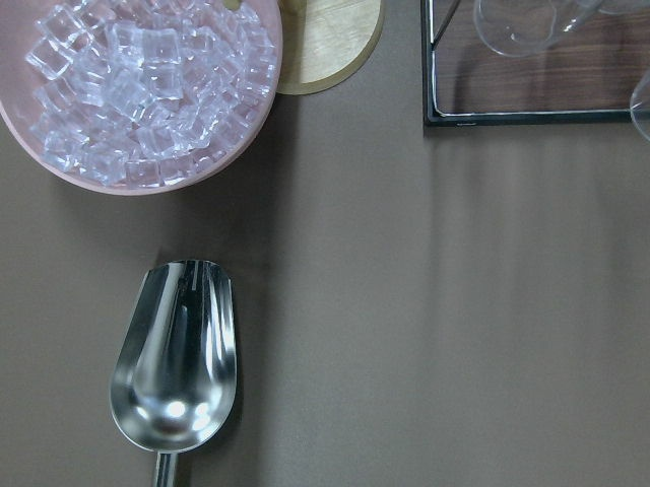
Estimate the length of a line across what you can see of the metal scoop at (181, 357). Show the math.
Physical size ≈ 15.0 cm
Opposite edges: (153, 449), (212, 263)
Size in pixels = √((212 − 153)² + (449 − 263)²) = 195 px
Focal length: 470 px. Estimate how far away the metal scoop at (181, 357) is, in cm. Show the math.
Depth = focal length × physical size / size in pixels = 470 × 15.0 / 195 = 36.2 cm
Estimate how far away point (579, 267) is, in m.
0.395
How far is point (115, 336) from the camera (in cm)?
40.3
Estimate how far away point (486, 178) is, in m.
0.398
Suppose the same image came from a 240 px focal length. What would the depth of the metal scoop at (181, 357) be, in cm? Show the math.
Depth = focal length × physical size / size in pixels = 240 × 15.0 / 195 = 18.5 cm
